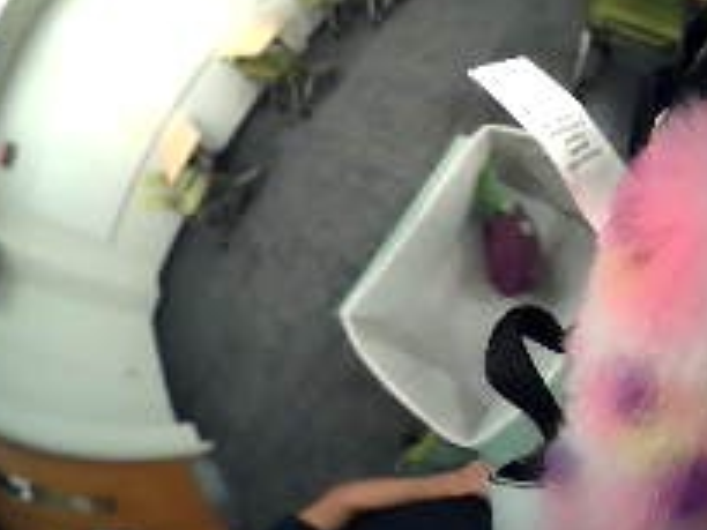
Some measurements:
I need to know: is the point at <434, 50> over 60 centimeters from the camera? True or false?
true
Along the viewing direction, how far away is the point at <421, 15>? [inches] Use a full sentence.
Looking through the camera, the point at <421, 15> is about 59.5 inches away.
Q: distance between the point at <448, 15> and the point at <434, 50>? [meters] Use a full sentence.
The distance of the point at <448, 15> from the point at <434, 50> is about 0.422 meters.
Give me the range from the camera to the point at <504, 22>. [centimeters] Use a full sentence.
The point at <504, 22> lies at roughly 115.6 centimeters from the camera.
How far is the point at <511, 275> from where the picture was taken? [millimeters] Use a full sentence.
From where the picture was taken, the point at <511, 275> is about 368 millimeters away.
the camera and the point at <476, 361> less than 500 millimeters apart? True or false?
true
